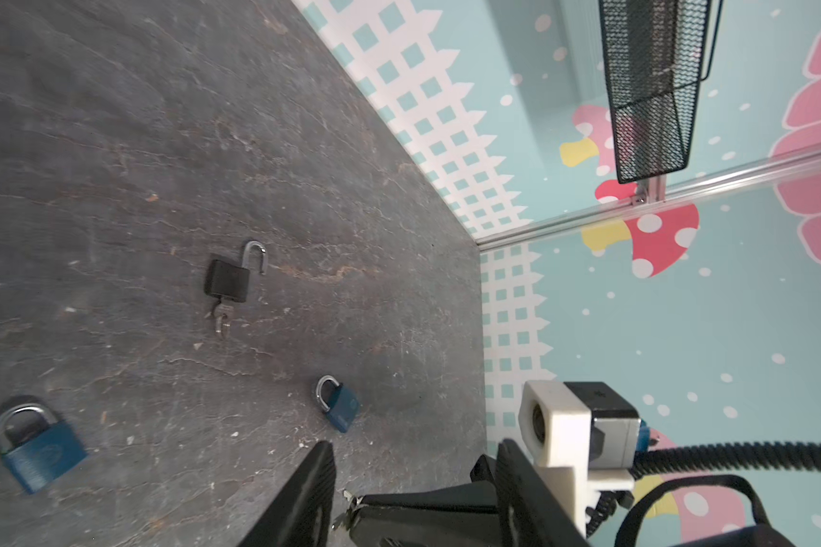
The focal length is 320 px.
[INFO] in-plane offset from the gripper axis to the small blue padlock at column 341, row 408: Left by 7.5 cm and down by 19.3 cm
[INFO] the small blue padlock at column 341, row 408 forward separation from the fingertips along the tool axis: 19.5 cm
